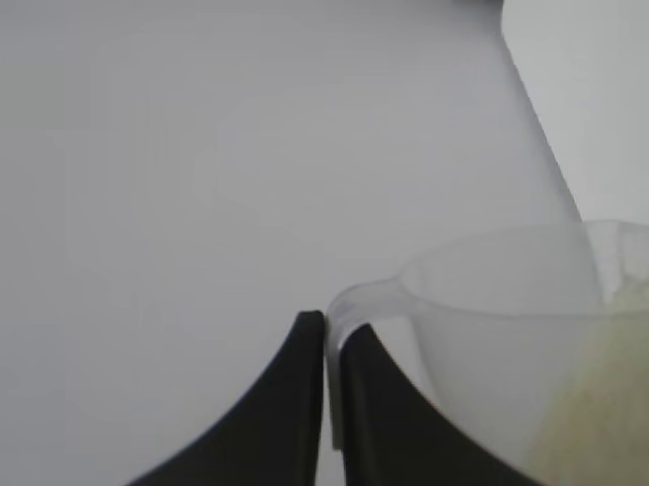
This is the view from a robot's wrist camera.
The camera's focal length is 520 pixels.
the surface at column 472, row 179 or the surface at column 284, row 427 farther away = surface at column 472, row 179
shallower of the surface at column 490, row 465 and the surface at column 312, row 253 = surface at column 490, row 465
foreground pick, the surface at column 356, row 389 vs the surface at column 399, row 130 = surface at column 356, row 389
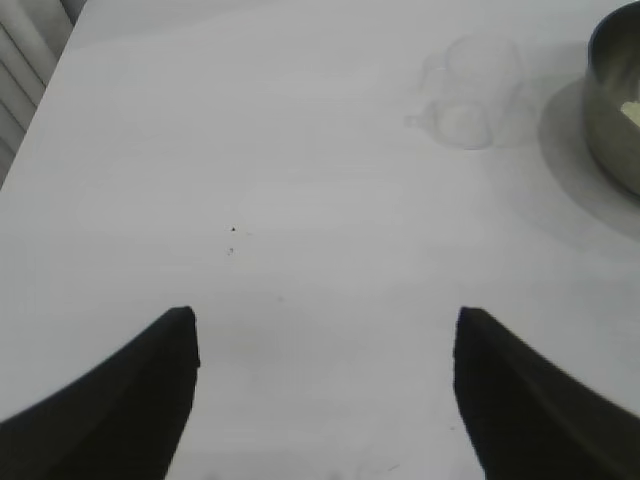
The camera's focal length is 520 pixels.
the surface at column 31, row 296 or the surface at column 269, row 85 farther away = surface at column 269, row 85
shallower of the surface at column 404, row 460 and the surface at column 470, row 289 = surface at column 404, row 460
